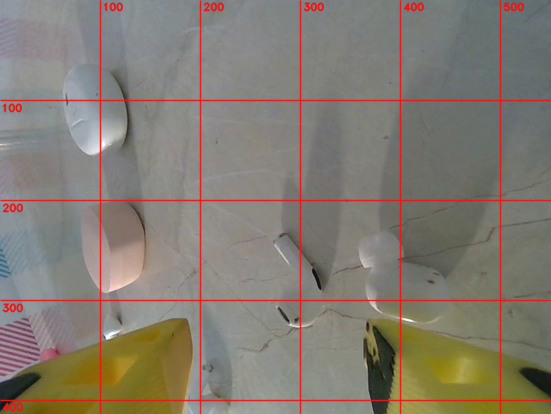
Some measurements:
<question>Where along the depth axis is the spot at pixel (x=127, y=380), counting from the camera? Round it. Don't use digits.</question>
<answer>Six centimetres</answer>
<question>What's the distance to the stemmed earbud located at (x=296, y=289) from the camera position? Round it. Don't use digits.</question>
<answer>Twelve centimetres</answer>
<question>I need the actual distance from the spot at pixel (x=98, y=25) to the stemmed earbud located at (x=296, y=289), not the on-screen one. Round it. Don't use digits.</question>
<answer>Eighteen centimetres</answer>
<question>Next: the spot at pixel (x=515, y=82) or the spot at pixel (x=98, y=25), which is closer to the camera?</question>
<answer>The spot at pixel (x=515, y=82)</answer>
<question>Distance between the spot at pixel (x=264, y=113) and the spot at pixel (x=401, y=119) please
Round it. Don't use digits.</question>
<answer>Five centimetres</answer>
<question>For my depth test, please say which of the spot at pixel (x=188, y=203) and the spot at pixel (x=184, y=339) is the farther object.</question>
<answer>The spot at pixel (x=188, y=203)</answer>
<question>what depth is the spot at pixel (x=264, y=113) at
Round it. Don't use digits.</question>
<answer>Twelve centimetres</answer>
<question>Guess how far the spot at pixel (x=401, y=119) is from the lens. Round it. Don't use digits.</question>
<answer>Nine centimetres</answer>
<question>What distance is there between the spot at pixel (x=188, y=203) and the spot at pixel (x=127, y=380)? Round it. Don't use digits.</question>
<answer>Eleven centimetres</answer>
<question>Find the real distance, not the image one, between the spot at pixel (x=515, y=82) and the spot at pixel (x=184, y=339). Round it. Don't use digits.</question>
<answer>Ten centimetres</answer>
